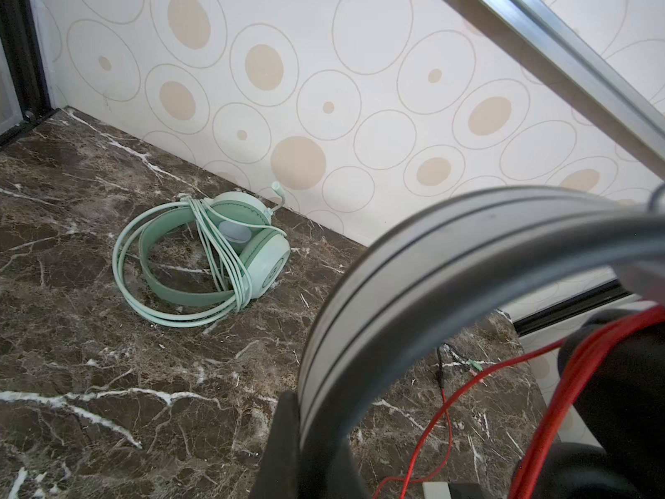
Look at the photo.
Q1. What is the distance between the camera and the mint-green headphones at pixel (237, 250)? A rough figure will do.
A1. 15 inches.

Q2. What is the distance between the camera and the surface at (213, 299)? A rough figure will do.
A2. 14 inches.

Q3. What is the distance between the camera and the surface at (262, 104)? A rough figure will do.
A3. 18 inches.

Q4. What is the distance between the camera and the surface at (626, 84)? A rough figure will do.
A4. 16 inches.

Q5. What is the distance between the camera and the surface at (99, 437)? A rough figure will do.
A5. 10 inches.

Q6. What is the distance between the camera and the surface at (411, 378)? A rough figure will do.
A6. 20 inches.

